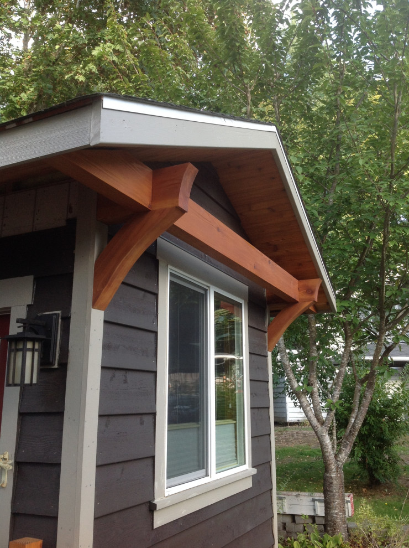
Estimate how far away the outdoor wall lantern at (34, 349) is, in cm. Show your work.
Endpoints: (29, 318), (29, 385)
Real size ≈ 30.8 cm
Size in pixels = 385 − 318 = 67 px
Focal length ≈ 470 px
Distance from the camera = focal length × real size ÷ size in pixels = 470 × 30.8 ÷ 67 = 216.1 cm
